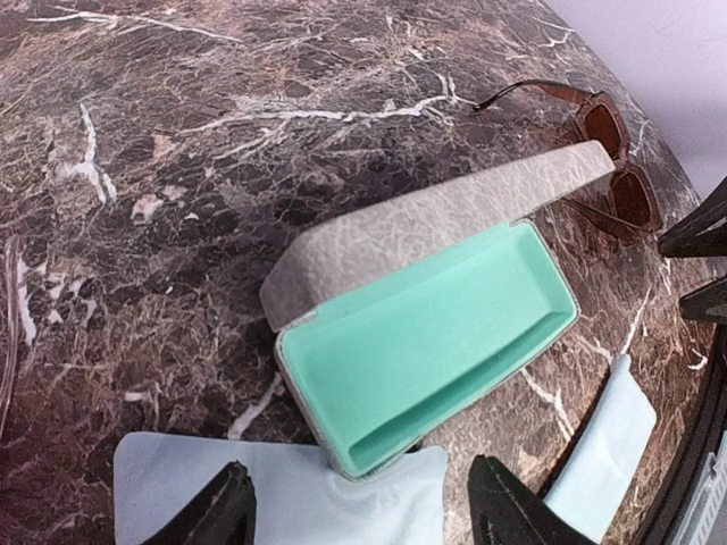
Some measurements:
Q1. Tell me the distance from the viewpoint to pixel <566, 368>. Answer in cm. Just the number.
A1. 20.2

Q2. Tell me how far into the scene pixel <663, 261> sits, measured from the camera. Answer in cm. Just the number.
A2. 28.8

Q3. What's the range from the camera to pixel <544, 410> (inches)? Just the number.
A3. 7.4

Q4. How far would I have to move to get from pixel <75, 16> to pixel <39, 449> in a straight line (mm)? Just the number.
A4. 268

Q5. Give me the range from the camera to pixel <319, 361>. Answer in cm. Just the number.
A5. 15.6

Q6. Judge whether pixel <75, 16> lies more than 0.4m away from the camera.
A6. Nope.

